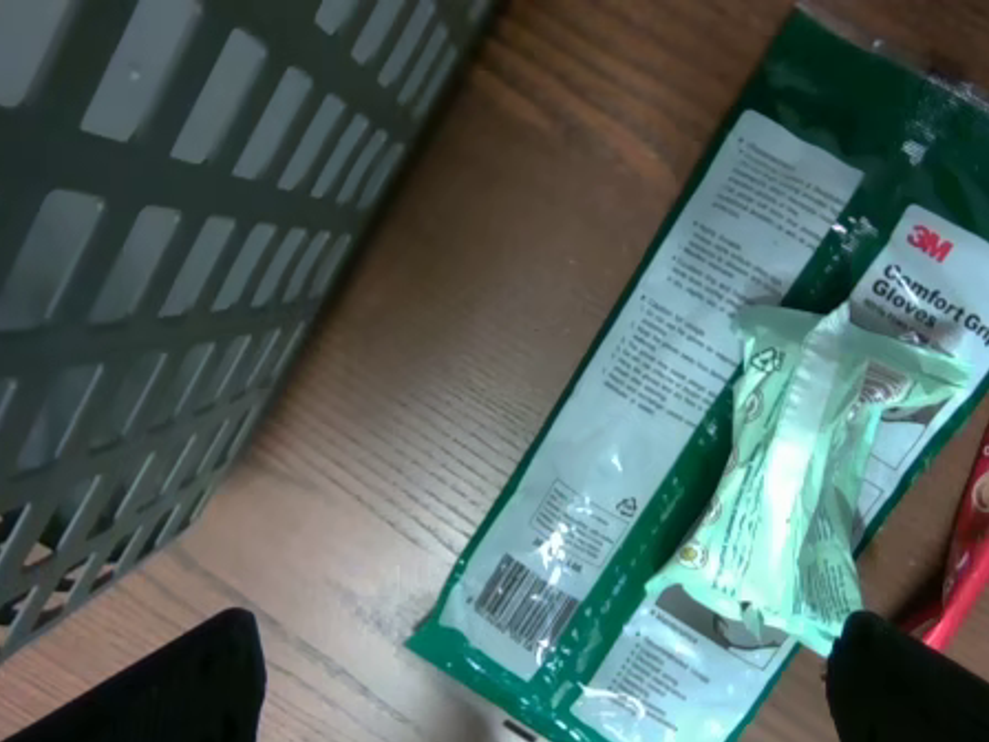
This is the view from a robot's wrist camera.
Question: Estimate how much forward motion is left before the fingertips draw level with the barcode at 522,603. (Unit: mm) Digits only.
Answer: 157

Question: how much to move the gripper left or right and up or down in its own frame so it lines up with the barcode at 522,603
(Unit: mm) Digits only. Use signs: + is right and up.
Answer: [-7, -133]

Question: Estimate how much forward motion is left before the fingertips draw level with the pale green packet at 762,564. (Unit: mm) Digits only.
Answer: 124

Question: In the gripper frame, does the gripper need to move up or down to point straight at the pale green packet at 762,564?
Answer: down

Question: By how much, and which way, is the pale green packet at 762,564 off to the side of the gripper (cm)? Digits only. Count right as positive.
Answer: +7.7

